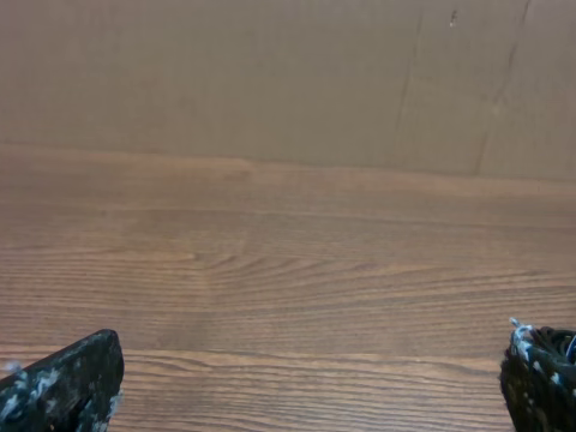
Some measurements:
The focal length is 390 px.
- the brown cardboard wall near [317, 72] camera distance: 22 inches
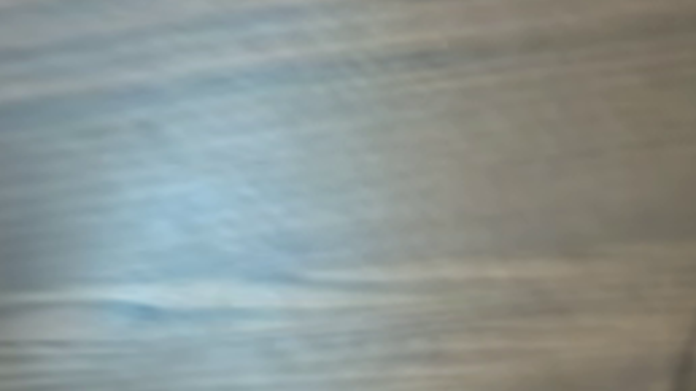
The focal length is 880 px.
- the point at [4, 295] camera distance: 13 inches
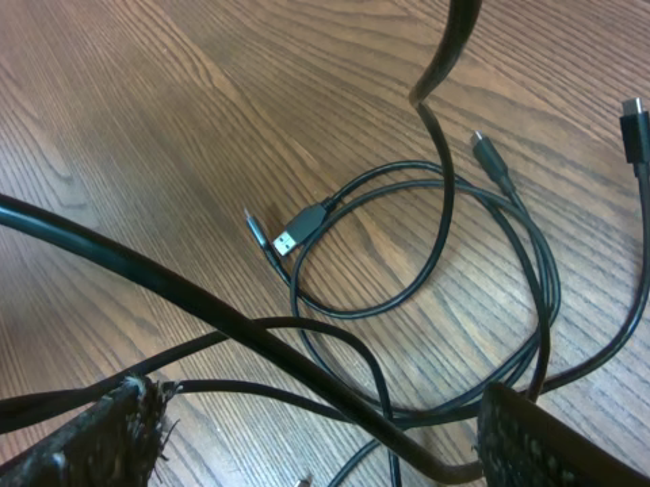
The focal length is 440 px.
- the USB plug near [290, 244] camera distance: 11 inches
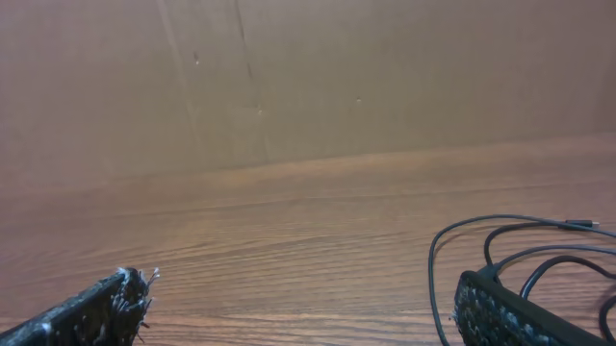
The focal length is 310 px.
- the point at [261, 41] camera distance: 22 inches
